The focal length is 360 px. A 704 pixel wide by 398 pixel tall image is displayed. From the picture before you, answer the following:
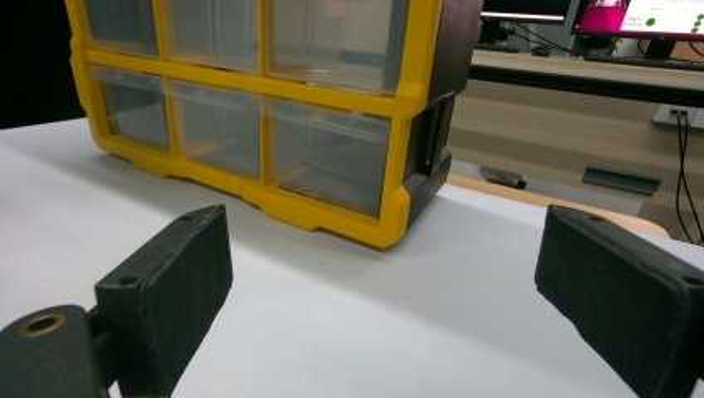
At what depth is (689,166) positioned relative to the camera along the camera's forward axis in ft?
3.55

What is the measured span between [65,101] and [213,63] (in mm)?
1057

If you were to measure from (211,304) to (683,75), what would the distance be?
133.9cm

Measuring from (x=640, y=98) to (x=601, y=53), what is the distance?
0.70 m

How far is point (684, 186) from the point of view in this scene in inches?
43.46

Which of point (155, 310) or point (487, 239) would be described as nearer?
point (155, 310)

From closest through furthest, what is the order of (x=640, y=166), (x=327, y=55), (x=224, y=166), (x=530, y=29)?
(x=327, y=55)
(x=224, y=166)
(x=640, y=166)
(x=530, y=29)

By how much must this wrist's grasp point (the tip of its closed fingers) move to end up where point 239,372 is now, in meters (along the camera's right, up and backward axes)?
(-0.065, -0.082, -0.070)

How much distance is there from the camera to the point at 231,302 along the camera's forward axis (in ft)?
0.74

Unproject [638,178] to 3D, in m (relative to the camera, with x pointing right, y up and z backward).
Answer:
(0.933, 0.066, -1.164)

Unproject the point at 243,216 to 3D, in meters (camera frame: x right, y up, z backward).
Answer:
(-0.098, -0.016, -0.326)

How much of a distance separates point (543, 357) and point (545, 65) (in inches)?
43.21

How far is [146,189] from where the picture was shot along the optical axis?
14.19 inches

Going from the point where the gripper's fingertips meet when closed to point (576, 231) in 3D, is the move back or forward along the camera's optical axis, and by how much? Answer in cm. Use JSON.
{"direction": "back", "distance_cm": 2.9}

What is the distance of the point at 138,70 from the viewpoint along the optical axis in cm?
35.4

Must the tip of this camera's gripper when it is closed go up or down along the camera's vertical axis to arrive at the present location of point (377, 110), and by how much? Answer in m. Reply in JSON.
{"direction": "up", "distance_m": 0.067}

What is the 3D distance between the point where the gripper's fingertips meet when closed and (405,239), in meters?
0.20

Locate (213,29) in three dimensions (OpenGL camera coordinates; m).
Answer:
(-0.117, 0.144, -0.305)

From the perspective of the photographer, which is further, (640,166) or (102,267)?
(640,166)

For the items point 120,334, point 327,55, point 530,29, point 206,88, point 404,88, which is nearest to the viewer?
point 120,334

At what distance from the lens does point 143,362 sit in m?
0.07

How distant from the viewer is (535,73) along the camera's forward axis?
96.7 centimetres

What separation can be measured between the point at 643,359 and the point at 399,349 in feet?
0.48

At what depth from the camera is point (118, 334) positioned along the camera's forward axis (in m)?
0.06

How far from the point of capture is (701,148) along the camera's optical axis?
1053 millimetres

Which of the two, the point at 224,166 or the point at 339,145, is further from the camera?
the point at 224,166

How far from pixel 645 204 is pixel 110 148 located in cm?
147.0
